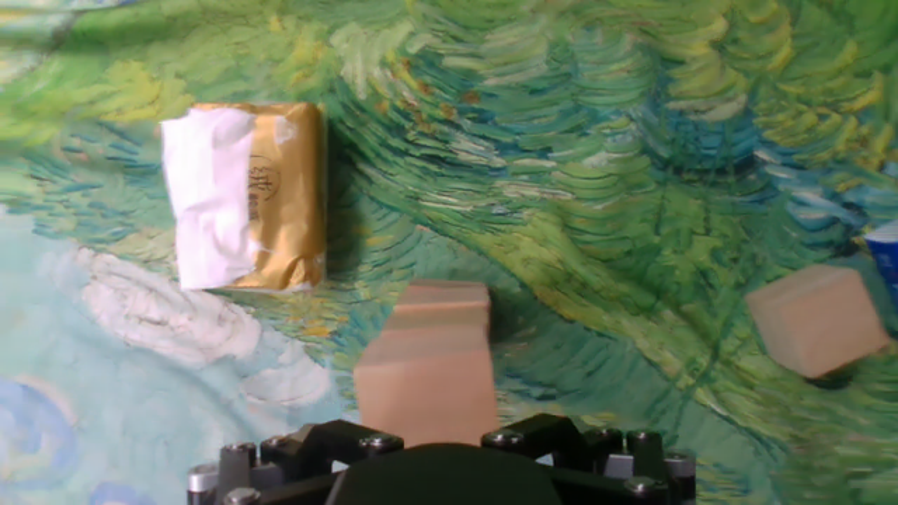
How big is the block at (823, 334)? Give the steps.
Physical size ≈ 7.5 cm
Endpoints: (796, 273), (838, 368)
Size in the image = √((838 - 796)² + (368 - 273)²) = 104 px
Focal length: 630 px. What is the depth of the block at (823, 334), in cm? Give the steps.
Distance from the camera = focal length · physical size / size in the image = 630 · 7.5 / 104 = 45.4 cm
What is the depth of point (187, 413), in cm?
51.6
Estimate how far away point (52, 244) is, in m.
0.510
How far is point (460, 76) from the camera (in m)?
0.502
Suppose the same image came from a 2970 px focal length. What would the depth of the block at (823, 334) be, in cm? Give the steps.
Distance from the camera = focal length · physical size / size in the image = 2970 · 7.5 / 104 = 214.2 cm
